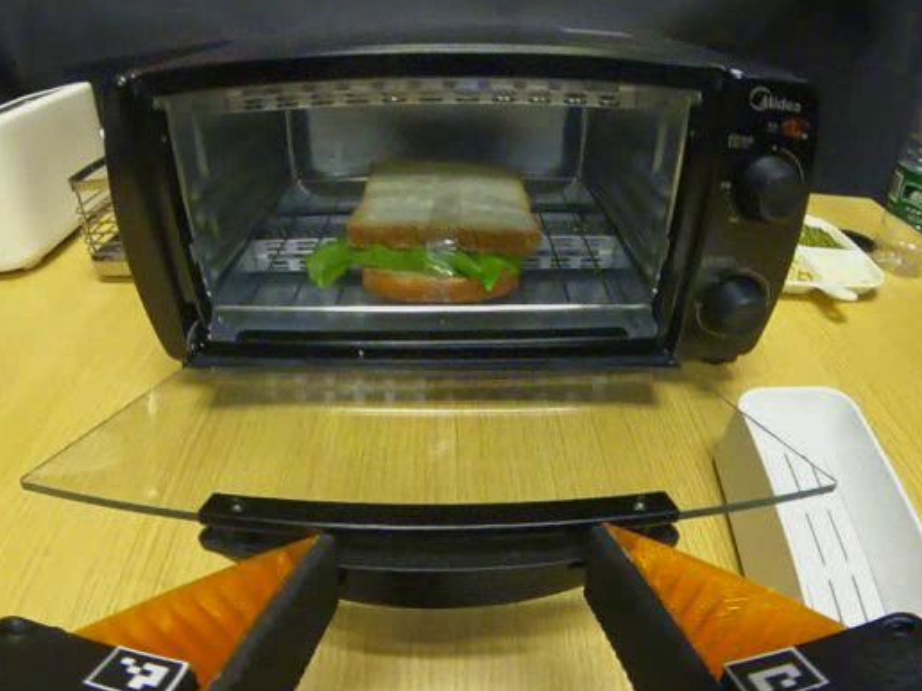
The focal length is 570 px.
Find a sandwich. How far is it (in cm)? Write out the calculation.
Position in the image: (443, 237)
Opposite edges: (346, 232), (541, 232)
Span in the image = 541 - 346 = 195 px
Real span ≈ 9.8 cm
Depth = focal length × real span / span in the image = 570 × 9.8 / 195 = 28.6 cm
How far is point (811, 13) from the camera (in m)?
0.557
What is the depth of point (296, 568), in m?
0.119
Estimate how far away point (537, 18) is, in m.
0.569
